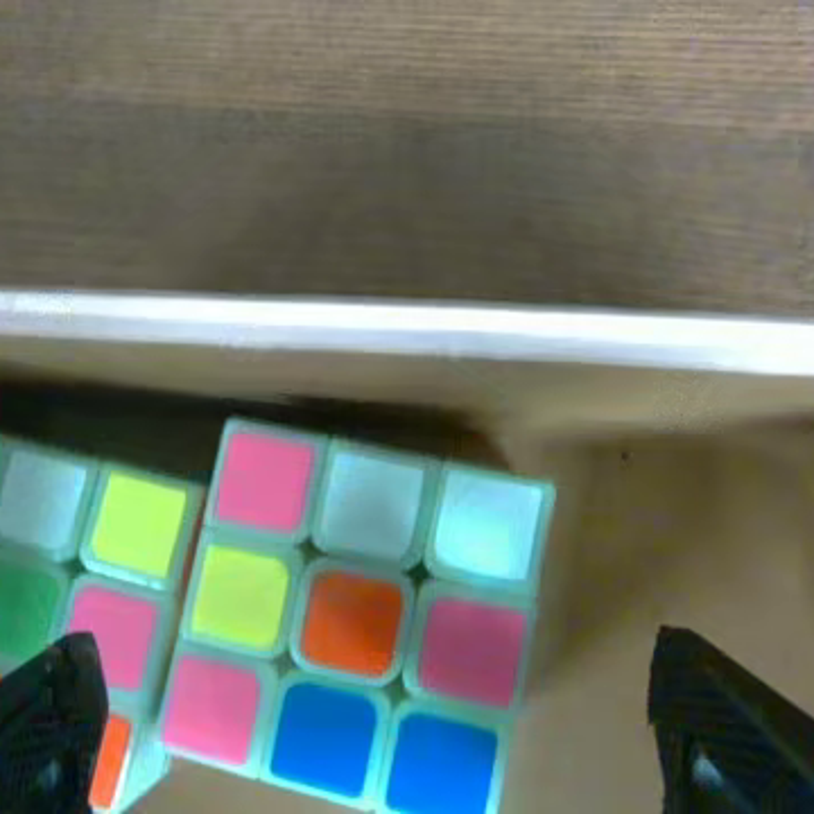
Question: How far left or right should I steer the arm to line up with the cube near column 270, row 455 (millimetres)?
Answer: 15 mm to the left

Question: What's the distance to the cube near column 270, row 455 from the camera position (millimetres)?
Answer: ~126 mm

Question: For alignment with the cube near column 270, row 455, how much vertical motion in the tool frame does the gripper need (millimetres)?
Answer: 11 mm up

